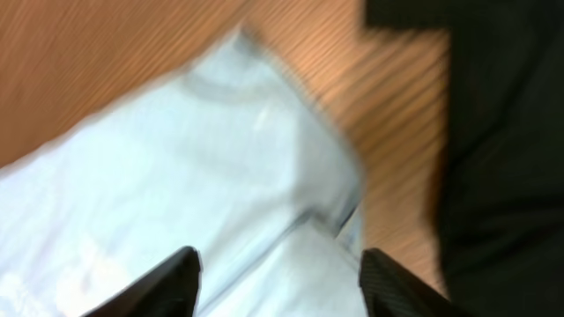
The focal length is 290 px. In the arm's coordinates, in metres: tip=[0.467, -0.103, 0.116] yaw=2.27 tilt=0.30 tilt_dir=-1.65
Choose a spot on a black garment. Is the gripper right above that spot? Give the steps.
Black garment: pixel (500, 220)
Where the gripper would land: (316, 169)
Gap right in the image: about 0.122 m
Gap up in the image: about -0.026 m
Image right, in the arm's axes = (cos(yaw), sin(yaw)) = (cos(2.27), sin(2.27)) = (-0.644, 0.765)
Image up, in the arm's axes = (-sin(yaw), cos(yaw)) = (-0.765, -0.644)
Move = gap right * image right + gap up * image up = 0.122 * (-0.644, 0.765) + (-0.026) * (-0.765, -0.644) = (-0.059, 0.110) m
Target = tip + move = (0.467, -0.103) + (-0.059, 0.110) = (0.408, 0.007) m
Distance to move = sqrt((-0.059)^2 + 0.110^2) = 0.125 m
Lined up (within 0.02 m)? 0.125 >= 0.02, so no
